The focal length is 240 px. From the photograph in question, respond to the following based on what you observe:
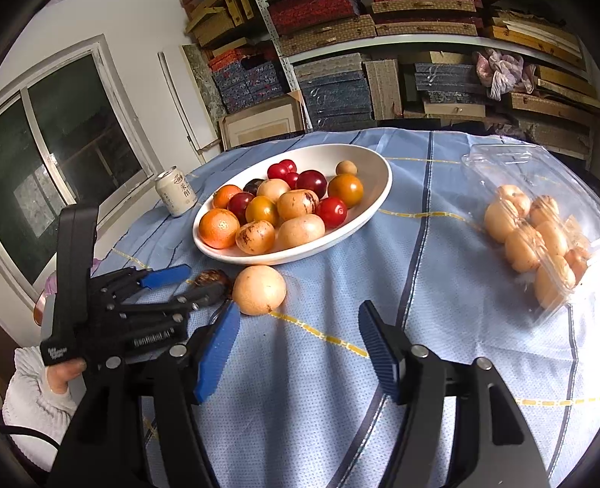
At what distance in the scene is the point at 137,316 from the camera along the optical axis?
0.138m

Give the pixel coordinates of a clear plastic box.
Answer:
(539,167)

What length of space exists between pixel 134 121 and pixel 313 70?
1.129 metres

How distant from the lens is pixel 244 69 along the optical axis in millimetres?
1246

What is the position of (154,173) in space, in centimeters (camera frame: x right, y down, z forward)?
(-95.3, -46.6, 127.3)

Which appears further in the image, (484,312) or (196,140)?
(196,140)

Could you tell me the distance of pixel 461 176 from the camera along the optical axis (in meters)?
0.255

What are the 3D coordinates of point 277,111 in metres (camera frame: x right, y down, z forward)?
(-0.132, -0.794, 1.242)

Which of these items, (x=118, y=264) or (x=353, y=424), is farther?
(x=118, y=264)

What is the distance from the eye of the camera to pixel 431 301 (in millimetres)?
154

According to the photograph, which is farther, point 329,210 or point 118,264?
point 118,264

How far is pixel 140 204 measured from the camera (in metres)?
1.112

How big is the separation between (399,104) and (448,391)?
4.475ft

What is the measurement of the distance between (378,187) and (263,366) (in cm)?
21.3

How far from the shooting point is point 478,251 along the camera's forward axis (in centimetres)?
16.7

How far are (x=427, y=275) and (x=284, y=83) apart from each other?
1490mm

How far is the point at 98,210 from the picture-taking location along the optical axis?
0.973 metres

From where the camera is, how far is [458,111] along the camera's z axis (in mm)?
847
